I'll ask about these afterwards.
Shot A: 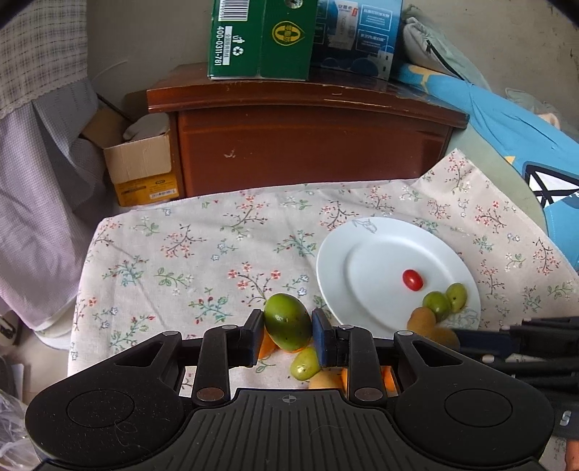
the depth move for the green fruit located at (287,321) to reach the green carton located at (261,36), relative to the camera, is farther
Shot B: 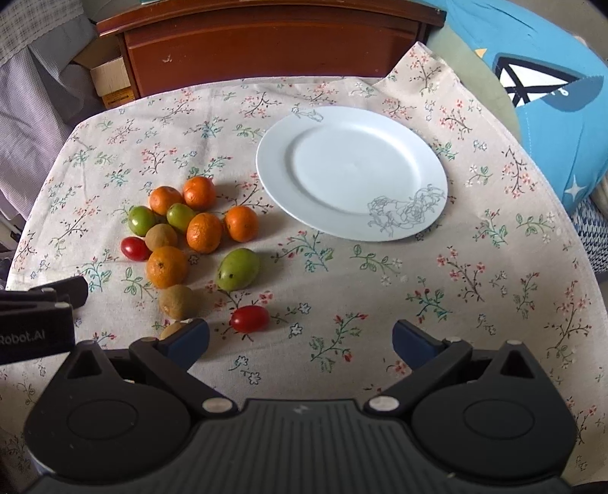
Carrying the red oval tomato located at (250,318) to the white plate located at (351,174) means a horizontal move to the right in the frame.
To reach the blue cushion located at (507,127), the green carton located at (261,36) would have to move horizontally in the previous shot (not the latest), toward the right.
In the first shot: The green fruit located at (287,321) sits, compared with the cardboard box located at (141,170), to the right in the photo.
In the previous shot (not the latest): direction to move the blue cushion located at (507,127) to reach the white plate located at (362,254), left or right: left
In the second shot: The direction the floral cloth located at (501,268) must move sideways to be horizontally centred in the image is left.
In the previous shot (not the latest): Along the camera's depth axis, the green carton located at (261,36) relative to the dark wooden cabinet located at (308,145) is closer.
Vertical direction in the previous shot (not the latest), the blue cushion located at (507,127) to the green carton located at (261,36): up.
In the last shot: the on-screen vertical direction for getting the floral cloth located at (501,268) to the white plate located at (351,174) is up
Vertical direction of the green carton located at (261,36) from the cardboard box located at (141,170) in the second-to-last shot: up
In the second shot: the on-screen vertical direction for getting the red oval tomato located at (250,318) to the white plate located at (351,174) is up
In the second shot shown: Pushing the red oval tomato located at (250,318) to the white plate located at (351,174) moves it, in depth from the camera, farther
